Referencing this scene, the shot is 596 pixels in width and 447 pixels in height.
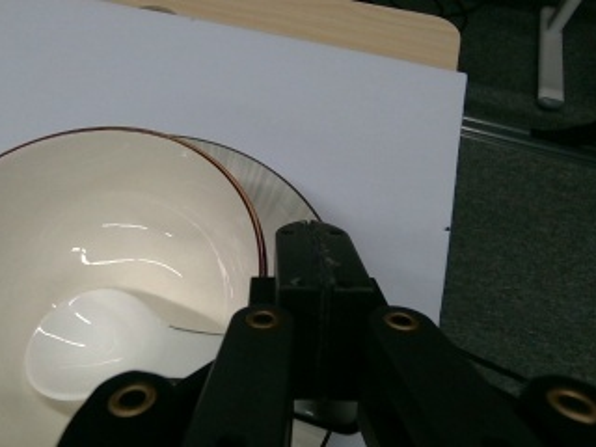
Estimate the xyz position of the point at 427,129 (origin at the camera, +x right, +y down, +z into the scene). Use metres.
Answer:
(0.078, -0.057, 0.251)

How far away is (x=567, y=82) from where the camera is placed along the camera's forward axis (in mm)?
1349

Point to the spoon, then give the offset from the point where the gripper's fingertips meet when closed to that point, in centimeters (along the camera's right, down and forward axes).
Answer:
[88, 351], offset (-8.8, 4.7, 5.0)

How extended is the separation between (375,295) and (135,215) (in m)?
0.119

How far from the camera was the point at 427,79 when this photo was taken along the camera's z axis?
10.81 inches

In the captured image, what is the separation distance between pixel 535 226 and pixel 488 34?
78.5 cm

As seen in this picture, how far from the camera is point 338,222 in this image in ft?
0.702

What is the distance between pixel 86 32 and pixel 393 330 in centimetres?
31.2

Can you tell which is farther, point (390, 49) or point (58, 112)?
point (390, 49)

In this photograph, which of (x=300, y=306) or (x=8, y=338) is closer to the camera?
(x=300, y=306)

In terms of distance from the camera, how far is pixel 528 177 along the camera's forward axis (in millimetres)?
1140

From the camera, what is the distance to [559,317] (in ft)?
3.096

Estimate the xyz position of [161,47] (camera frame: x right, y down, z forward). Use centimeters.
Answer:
(-9.6, -12.3, 27.6)

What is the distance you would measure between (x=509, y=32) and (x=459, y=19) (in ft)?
0.577

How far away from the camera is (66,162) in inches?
5.65

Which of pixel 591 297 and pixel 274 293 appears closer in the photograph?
pixel 274 293

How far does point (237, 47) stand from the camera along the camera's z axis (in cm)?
28.0

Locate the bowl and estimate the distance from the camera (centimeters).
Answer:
(60, 215), 15.4 centimeters

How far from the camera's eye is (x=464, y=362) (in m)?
0.065
